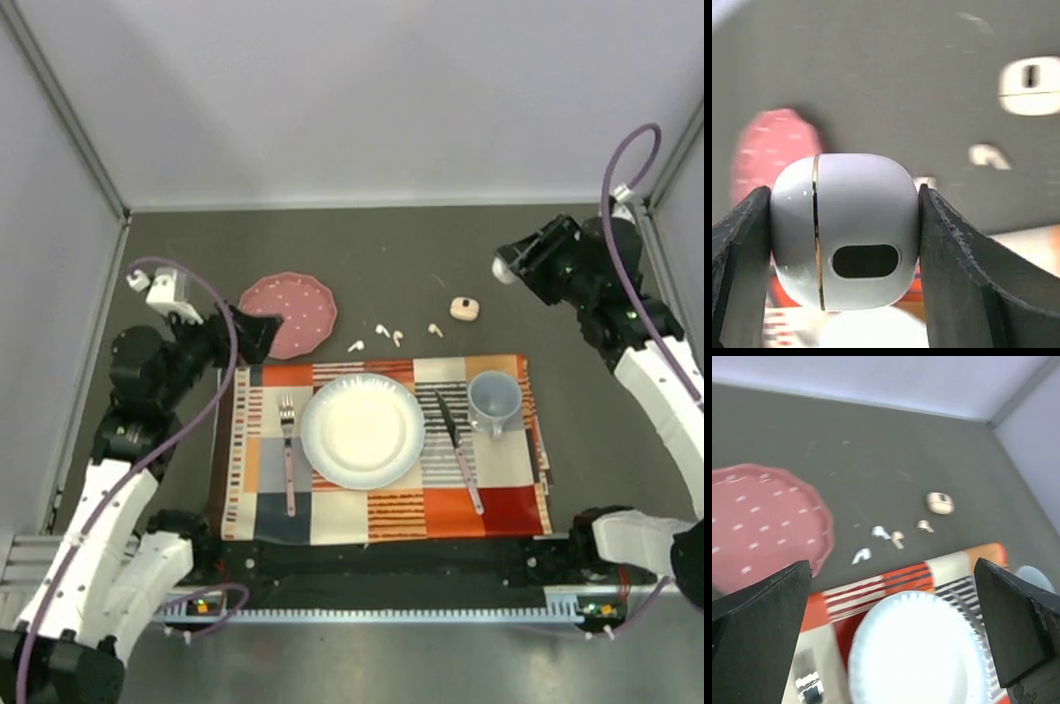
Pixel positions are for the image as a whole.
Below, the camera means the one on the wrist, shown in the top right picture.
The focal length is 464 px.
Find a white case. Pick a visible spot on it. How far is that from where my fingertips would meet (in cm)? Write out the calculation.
Where the fingertips would meet: pixel (848, 196), depth ≈ 14.9 cm
White case: pixel (842, 230), depth ≈ 12.7 cm
Forward = object depth − fingertip depth = 12.7 − 14.9 = -2.2 cm
Right of the fingertips ≈ -0.1 cm
Down from the fingertips ≈ 0.6 cm
Distance = √(forward² + right² + down²) = √((-2.2)² + (-0.1)² + 0.6²) = 2.3 cm
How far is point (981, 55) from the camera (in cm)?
41.3
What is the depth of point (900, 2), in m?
0.483
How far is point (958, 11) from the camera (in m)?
0.433
